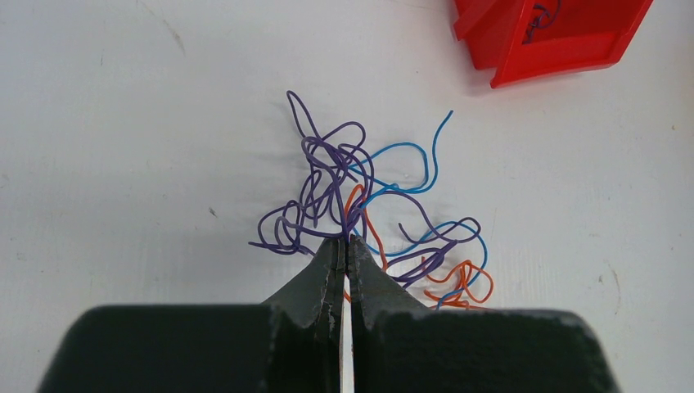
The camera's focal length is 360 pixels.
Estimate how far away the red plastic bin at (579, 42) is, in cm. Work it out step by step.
True size ≈ 12.0 cm
Edges: (467, 43), (628, 43)
Size in pixels = 628 - 467 = 161 px
Distance from the camera = focal length · true size / size in pixels = 360 · 12.0 / 161 = 26.8 cm
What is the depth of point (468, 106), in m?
0.279
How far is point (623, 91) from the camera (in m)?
0.321
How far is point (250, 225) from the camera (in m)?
0.228
